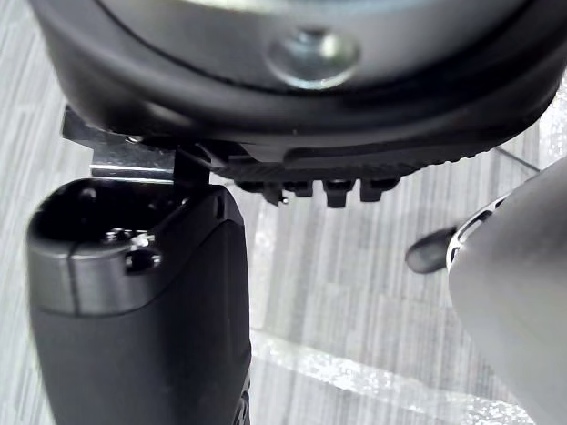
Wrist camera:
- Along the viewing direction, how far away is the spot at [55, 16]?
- 1.5 in
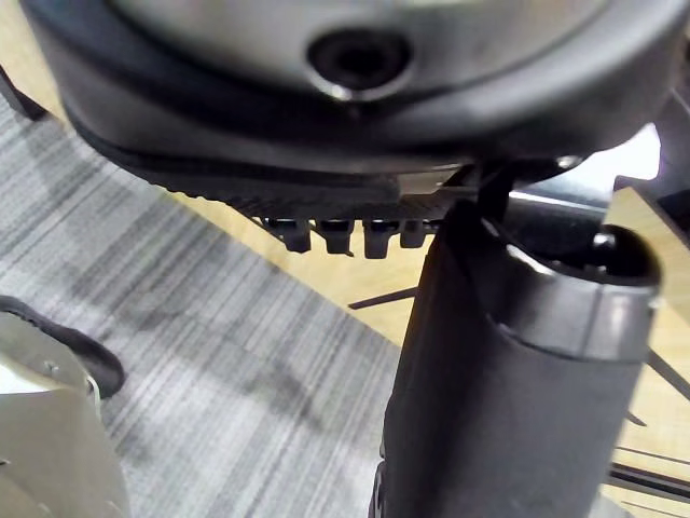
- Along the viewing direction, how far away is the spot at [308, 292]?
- 24.7 in
